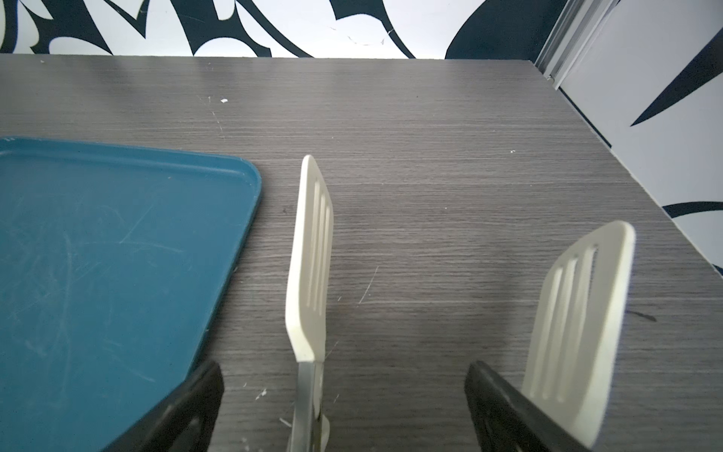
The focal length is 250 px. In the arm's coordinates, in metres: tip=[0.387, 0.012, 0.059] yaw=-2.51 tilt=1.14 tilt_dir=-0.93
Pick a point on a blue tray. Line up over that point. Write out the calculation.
Blue tray: at (124, 225)
Going straight down, the gripper lands at: (344, 393)
Offset right in the image ≈ -0.157 m
Offset up in the image ≈ 0.099 m
Image right, in the arm's axes = (cos(yaw), sin(yaw)) = (cos(-2.51), sin(-2.51)) = (-0.807, -0.590)
Image up, in the arm's axes = (-sin(yaw), cos(yaw)) = (0.590, -0.807)
Move = offset right * image right + offset up * image up = -0.157 * (-0.807, -0.590) + 0.099 * (0.590, -0.807) = (0.185, 0.013) m
Goal = tip + move = (0.387, 0.012) + (0.185, 0.013) = (0.572, 0.025) m
Distance to move = sqrt(0.185^2 + 0.013^2) = 0.185 m
Already lined up (within 0.02 m)? 0.185 >= 0.02, so no
